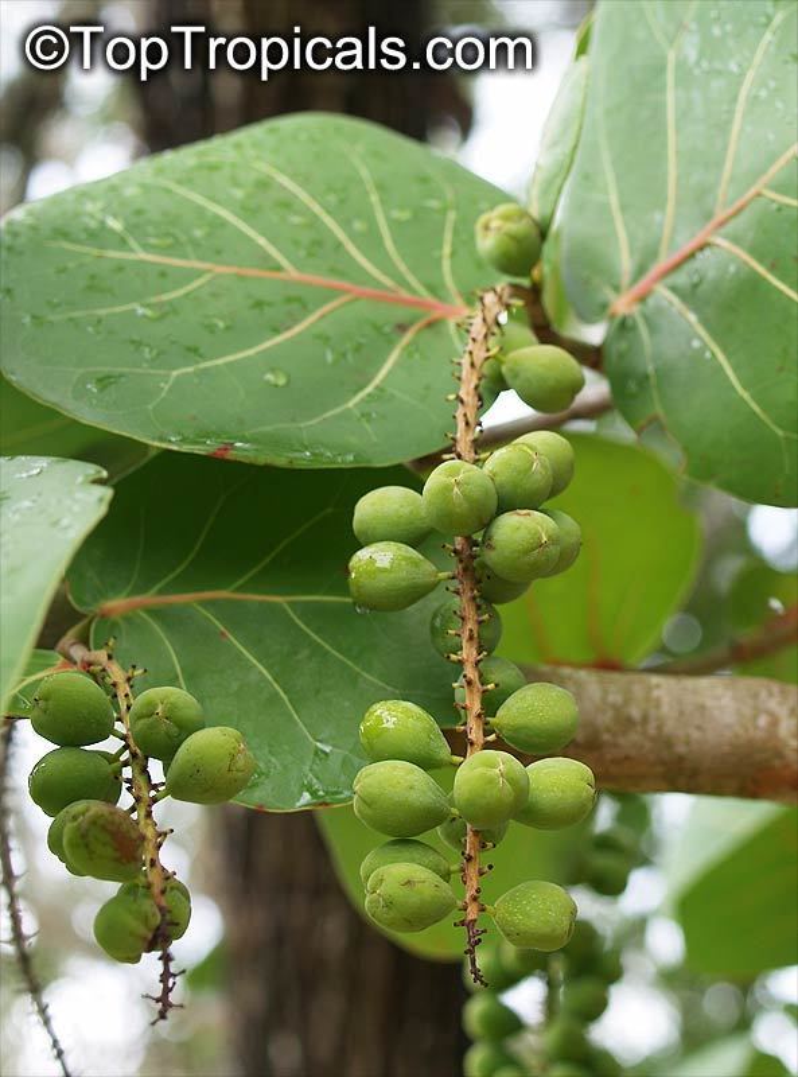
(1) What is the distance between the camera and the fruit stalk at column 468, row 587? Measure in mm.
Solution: 392 mm
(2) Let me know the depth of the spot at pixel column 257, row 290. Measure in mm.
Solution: 506 mm
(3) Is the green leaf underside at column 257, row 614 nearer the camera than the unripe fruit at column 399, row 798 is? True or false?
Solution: False
